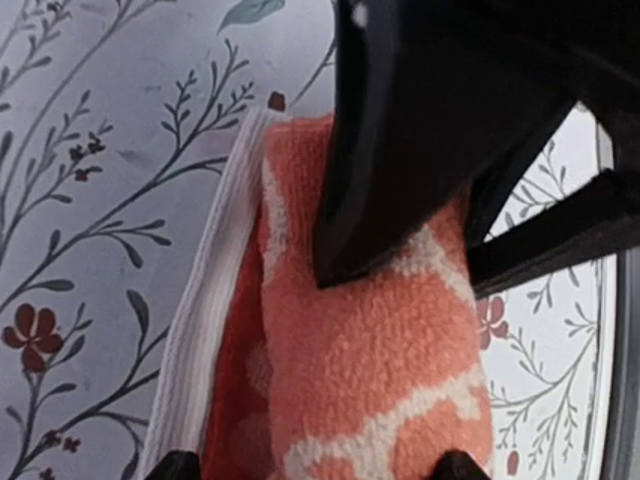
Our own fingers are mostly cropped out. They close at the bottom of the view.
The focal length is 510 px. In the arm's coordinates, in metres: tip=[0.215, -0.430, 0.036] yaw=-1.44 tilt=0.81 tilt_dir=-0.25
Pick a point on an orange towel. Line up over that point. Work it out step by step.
Orange towel: pixel (346, 384)
Spot straight below the gripper: (316, 475)
Gap right in the image ~ 0.001 m
Gap up in the image ~ 0.019 m
Image right, in the arm's axes = (cos(yaw), sin(yaw)) = (cos(-1.44), sin(-1.44)) = (0.130, -0.991)
Image up, in the arm's axes = (-sin(yaw), cos(yaw)) = (0.991, 0.130)
Move = gap right * image right + gap up * image up = 0.001 * (0.130, -0.991) + 0.019 * (0.991, 0.130) = (0.019, 0.001) m
Goal = tip + move = (0.215, -0.430) + (0.019, 0.001) = (0.234, -0.429) m
Length of the move = sqrt(0.019**2 + 0.001**2) = 0.019 m
Lined up before moving (within 0.02 m)? 0.019 < 0.02, so yes
